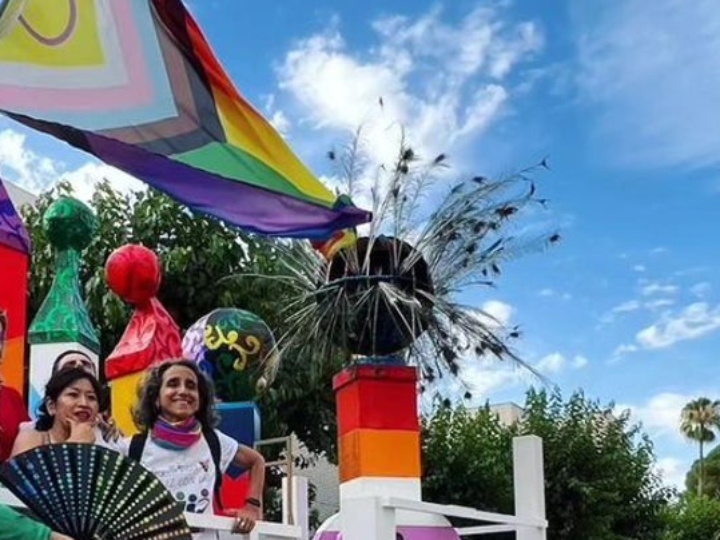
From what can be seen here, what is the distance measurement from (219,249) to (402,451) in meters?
9.51

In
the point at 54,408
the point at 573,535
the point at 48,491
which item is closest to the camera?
the point at 48,491

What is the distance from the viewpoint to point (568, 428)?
102 ft

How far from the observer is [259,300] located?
16.7 metres

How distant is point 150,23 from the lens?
5504 mm

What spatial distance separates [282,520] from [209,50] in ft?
14.9

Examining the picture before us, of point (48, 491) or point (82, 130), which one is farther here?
point (82, 130)

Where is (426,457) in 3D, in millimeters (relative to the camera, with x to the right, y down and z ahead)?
(1585, 4546, 28635)

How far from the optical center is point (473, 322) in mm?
7778

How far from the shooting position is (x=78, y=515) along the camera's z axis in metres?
3.14

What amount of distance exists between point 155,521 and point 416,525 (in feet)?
11.9

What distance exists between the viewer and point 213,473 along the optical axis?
15.2 ft

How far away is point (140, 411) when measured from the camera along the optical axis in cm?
456

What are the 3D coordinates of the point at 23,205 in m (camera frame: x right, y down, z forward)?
(-6.22, -1.20, 21.13)

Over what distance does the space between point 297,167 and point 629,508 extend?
2787 cm

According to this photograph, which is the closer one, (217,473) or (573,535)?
(217,473)

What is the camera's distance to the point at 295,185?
6.19 m

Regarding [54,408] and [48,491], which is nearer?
[48,491]

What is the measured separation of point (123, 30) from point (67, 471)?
2.72 meters

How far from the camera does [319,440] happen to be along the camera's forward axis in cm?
1903

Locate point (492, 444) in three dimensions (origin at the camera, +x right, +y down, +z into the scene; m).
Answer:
(3.32, 4.42, 30.16)

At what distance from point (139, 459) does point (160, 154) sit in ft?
5.11

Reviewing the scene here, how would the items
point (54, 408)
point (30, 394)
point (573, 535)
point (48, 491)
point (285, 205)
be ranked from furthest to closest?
point (573, 535) > point (30, 394) > point (285, 205) > point (54, 408) > point (48, 491)
